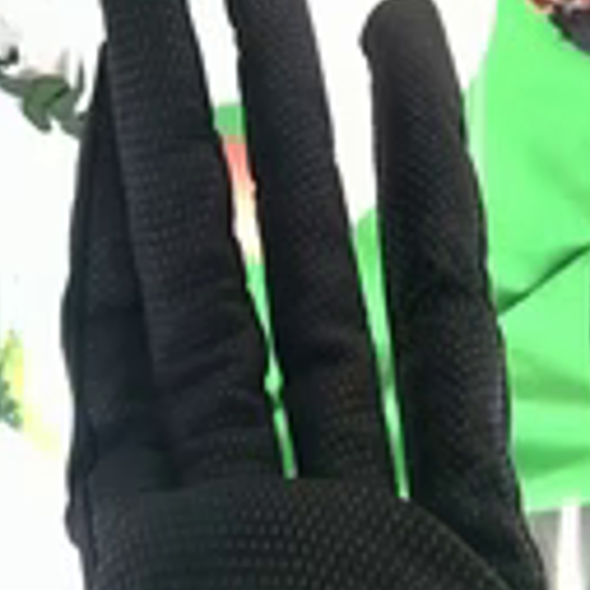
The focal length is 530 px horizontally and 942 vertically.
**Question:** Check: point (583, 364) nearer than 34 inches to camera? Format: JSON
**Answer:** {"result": false}

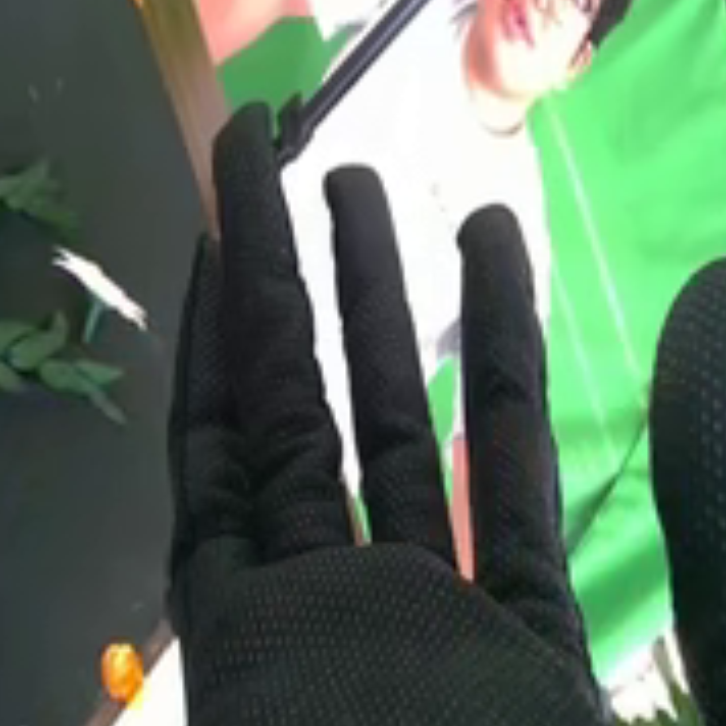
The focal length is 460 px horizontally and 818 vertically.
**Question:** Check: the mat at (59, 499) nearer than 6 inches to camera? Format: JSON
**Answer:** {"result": false}

